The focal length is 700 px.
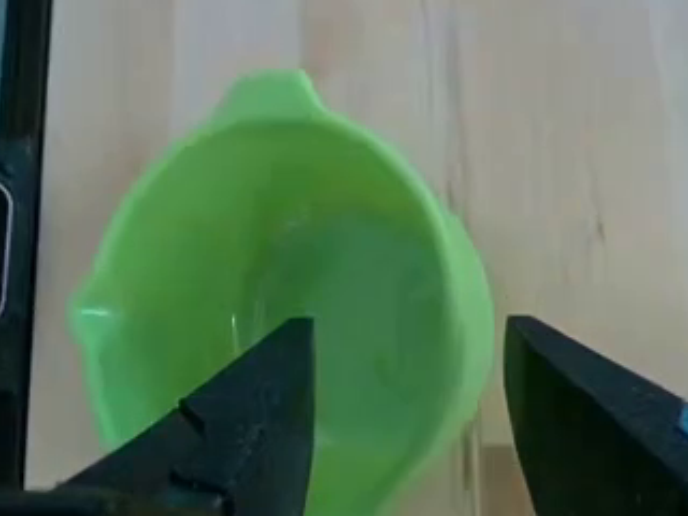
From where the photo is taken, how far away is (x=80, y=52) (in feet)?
0.736

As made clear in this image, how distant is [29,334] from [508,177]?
0.501ft

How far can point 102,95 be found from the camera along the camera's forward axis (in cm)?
21.8

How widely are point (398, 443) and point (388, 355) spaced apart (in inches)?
0.78

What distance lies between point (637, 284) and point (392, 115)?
0.231 ft

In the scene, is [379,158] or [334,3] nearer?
[379,158]

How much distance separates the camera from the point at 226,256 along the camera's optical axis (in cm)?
16.7

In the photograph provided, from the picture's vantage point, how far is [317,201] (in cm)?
16.5

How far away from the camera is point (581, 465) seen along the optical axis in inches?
3.13

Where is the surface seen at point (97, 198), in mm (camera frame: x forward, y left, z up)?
(213, 75, 18)

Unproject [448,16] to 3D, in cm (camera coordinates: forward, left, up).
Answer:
(17.0, -2.6, 6.0)

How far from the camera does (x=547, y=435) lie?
0.089 metres

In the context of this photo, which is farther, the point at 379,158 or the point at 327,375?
the point at 327,375

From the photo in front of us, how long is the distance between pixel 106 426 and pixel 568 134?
0.378 feet

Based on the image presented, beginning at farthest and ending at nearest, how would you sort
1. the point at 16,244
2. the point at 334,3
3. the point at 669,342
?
the point at 16,244, the point at 334,3, the point at 669,342

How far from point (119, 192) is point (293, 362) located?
0.461 ft

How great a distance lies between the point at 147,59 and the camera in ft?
0.694

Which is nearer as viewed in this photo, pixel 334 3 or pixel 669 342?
pixel 669 342

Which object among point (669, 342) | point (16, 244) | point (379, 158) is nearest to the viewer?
point (379, 158)

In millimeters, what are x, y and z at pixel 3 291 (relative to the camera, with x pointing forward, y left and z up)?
(207, 101, -10)

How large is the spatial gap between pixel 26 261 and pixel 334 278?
10.6 cm

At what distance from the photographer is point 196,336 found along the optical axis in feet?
0.536

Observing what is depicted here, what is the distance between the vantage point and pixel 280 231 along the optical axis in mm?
174
